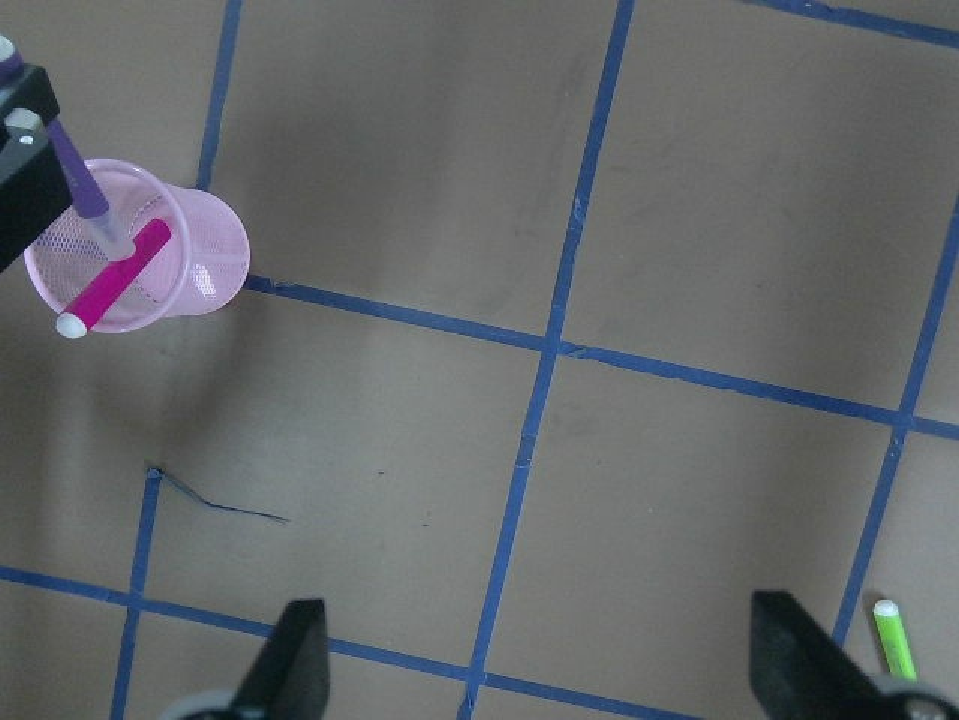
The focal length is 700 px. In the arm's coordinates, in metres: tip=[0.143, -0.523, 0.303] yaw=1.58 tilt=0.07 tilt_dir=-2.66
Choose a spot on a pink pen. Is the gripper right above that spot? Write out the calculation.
Pink pen: pixel (114, 278)
Going straight down, the gripper lands at: (516, 422)
Offset right in the image ≈ -0.209 m
Offset up in the image ≈ 0.094 m
Image right, in the arm's axes = (cos(yaw), sin(yaw)) = (cos(1.58), sin(1.58)) = (-0.009, 1.000)
Image up, in the arm's axes = (-sin(yaw), cos(yaw)) = (-1.000, -0.009)
Move = offset right · image right + offset up · image up = -0.209 · (-0.009, 1.000) + 0.094 · (-1.000, -0.009) = (-0.092, -0.210) m
Target = tip + move = (0.143, -0.523) + (-0.092, -0.210) = (0.051, -0.733) m
Length of the move = √((-0.092)² + (-0.210)²) = 0.229 m
Lined up (within 0.02 m)? 0.229 ≥ 0.02, so no
